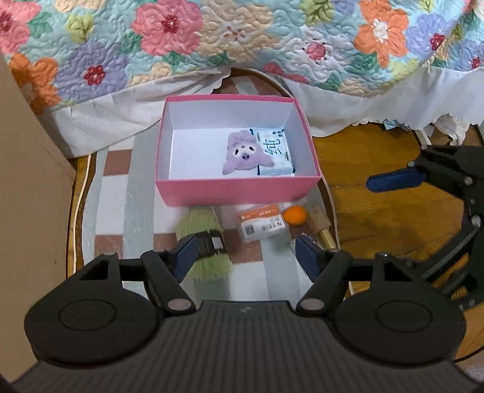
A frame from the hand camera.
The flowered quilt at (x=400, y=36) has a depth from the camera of 31.4 cm.
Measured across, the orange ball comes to 4.4 cm.
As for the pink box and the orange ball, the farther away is the pink box.
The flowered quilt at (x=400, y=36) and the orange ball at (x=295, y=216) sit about 46.7 cm from each other.
